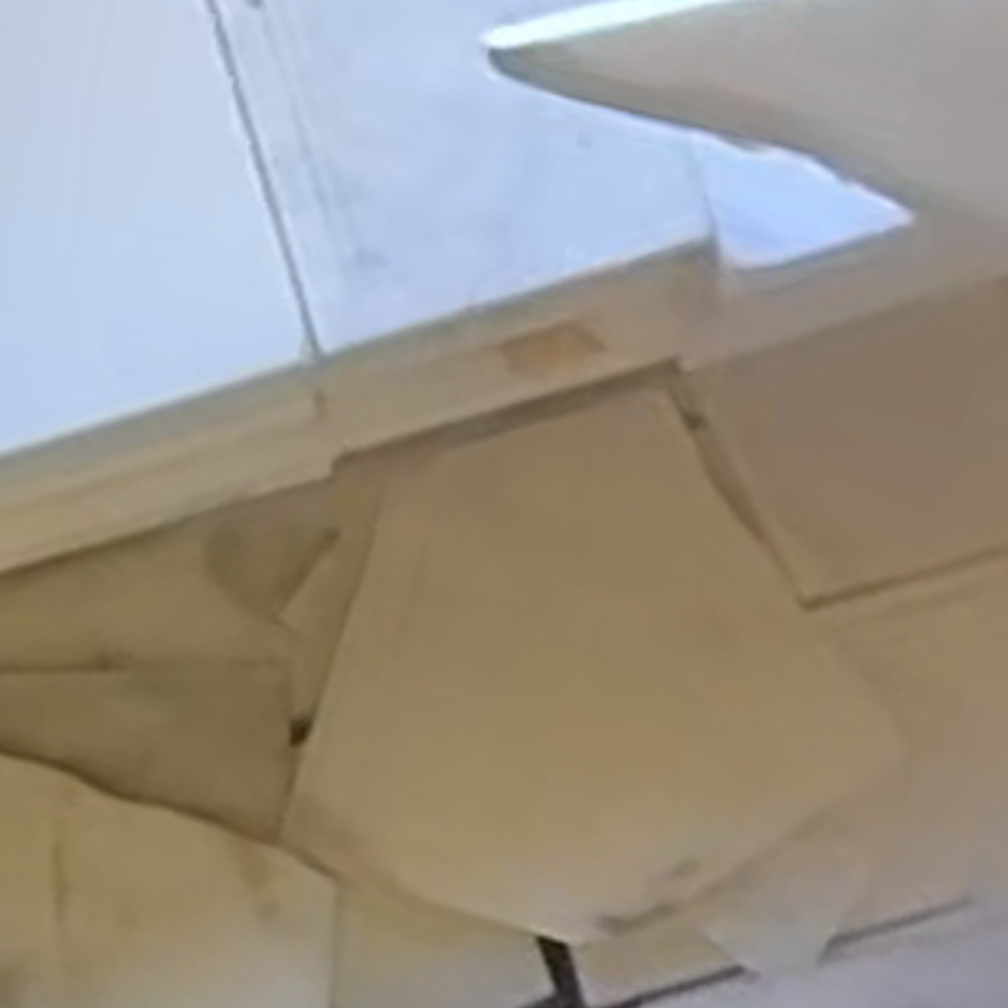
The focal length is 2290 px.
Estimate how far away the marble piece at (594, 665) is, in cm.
54.7
